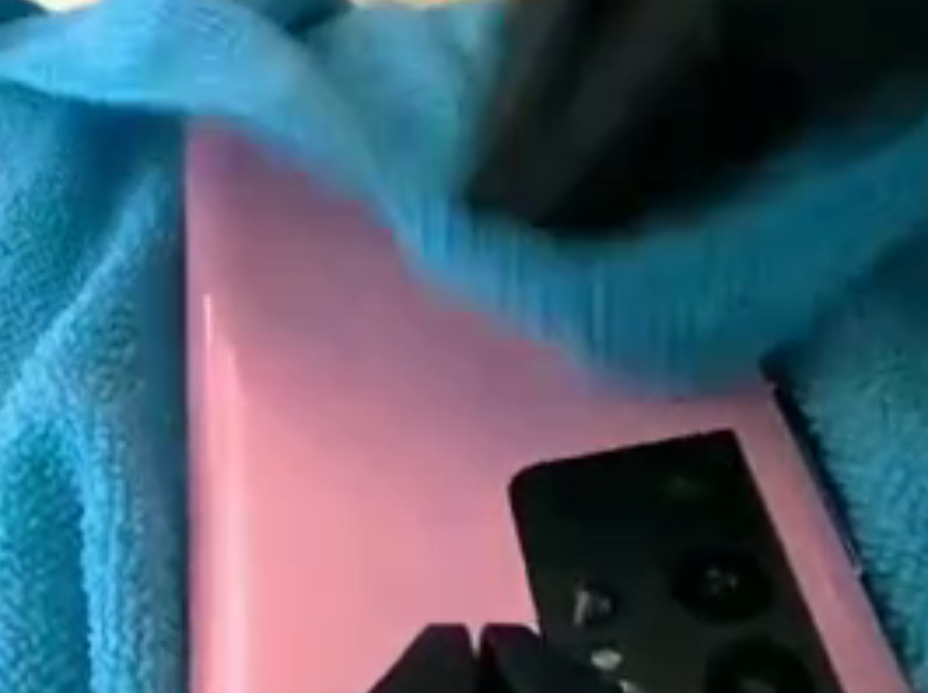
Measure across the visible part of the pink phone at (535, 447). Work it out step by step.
True size ≈ 6.9 cm
Edge pixels: (192, 494), (782, 414)
Apparent size = √((782 - 192)² + (494 - 414)²) = 595 px
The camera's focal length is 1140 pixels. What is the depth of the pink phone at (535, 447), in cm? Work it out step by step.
Distance from the camera = focal length · true size / apparent size = 1140 · 6.9 / 595 = 13.2 cm
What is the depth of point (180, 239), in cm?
16.7
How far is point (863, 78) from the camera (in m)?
0.122
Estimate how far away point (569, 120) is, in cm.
11.8
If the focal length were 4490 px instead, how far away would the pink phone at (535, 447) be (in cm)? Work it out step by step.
Distance from the camera = focal length · true size / apparent size = 4490 · 6.9 / 595 = 52.1 cm
